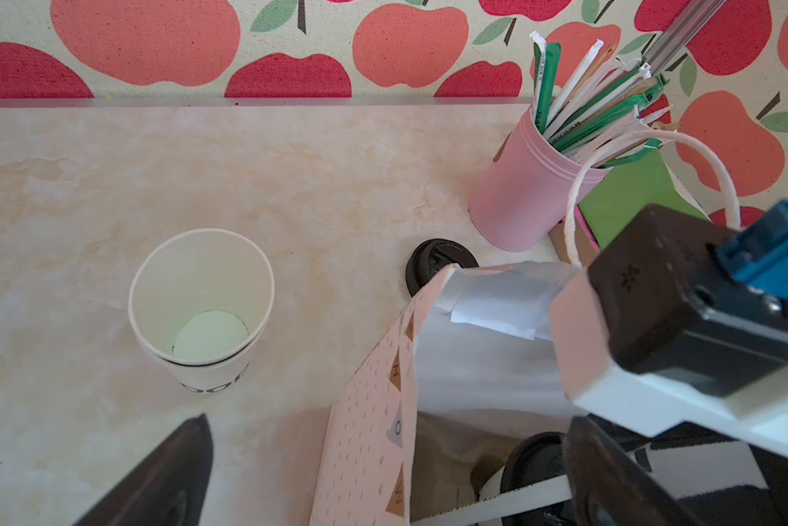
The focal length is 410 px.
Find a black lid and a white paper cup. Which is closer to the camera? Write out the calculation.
Black lid: at (438, 252), depth: about 46.5 cm
White paper cup: at (203, 280), depth: about 32.6 cm
Compare the depths: 32.6 < 46.5
Closer to the camera: white paper cup
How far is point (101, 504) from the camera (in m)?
0.069
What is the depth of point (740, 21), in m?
0.696
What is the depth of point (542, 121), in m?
0.437
